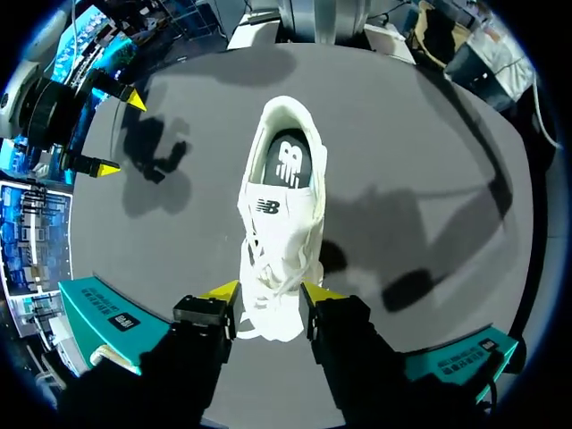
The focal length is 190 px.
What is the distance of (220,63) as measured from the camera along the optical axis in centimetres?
30.6

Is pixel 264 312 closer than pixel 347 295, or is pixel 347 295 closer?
pixel 264 312

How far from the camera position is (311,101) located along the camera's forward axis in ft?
0.893

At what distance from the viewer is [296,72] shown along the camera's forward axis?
0.917ft

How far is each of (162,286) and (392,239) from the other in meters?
0.405

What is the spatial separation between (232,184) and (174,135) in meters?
0.173

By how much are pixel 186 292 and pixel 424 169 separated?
1.500 feet

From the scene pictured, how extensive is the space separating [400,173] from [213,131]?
31.8 centimetres

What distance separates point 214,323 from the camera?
0.225 ft

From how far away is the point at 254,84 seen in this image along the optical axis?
0.949 ft

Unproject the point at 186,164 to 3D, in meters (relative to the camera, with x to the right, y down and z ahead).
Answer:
(-0.164, -0.086, 0.296)

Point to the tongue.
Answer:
[268, 208]

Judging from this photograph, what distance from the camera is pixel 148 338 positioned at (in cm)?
21.3

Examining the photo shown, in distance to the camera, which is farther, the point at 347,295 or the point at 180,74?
the point at 180,74

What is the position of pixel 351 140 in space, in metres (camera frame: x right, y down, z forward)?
(0.110, -0.112, 0.260)

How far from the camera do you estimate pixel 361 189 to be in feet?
0.834

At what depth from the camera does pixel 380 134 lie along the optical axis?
253mm

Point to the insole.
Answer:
(288, 165)

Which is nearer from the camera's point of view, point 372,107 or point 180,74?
point 372,107
